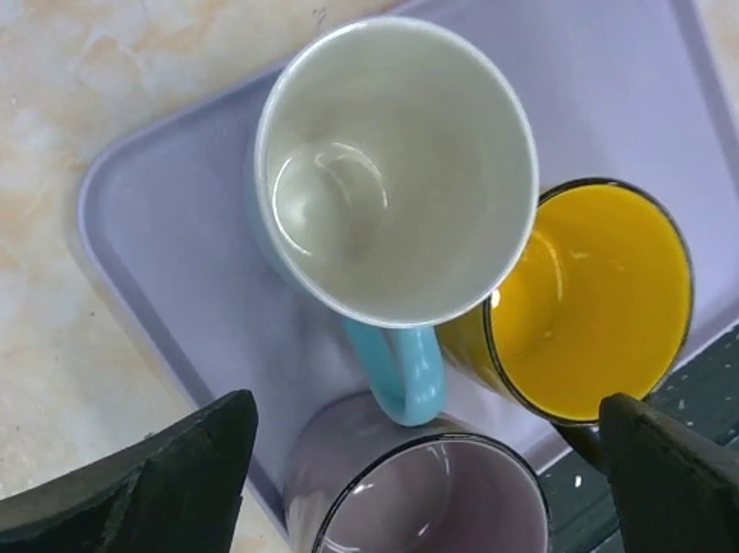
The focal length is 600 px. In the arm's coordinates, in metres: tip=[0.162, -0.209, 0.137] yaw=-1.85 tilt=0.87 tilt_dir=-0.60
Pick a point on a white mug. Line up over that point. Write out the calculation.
White mug: pixel (394, 164)
Spot straight below the gripper: (376, 381)
Error right in the image ≈ 0.020 m
Error up in the image ≈ 0.081 m
Image right, in the arm's axes = (cos(yaw), sin(yaw)) = (cos(-1.85), sin(-1.85)) = (-0.276, -0.961)
Image up, in the arm's axes = (-sin(yaw), cos(yaw)) = (0.961, -0.276)
Move = error right * image right + error up * image up = 0.020 * (-0.276, -0.961) + 0.081 * (0.961, -0.276) = (0.072, -0.042) m
Target = tip + move = (0.162, -0.209) + (0.072, -0.042) = (0.234, -0.251) m
Distance to move = sqrt(0.072^2 + (-0.042)^2) = 0.083 m
Lined up already (within 0.02 m)? 0.083 >= 0.02, so no
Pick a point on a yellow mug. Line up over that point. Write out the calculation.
Yellow mug: pixel (587, 322)
Spot straight below the gripper: (376, 381)
Error right in the image ≈ 0.108 m
Error up in the image ≈ 0.015 m
Image right, in the arm's axes = (cos(yaw), sin(yaw)) = (cos(-1.85), sin(-1.85)) = (-0.276, -0.961)
Image up, in the arm's axes = (-sin(yaw), cos(yaw)) = (0.961, -0.276)
Move = error right * image right + error up * image up = 0.108 * (-0.276, -0.961) + 0.015 * (0.961, -0.276) = (-0.015, -0.108) m
Target = tip + move = (0.162, -0.209) + (-0.015, -0.108) = (0.147, -0.317) m
Distance to move = sqrt((-0.015)^2 + (-0.108)^2) = 0.109 m
Lined up already (within 0.02 m)? 0.109 >= 0.02, so no
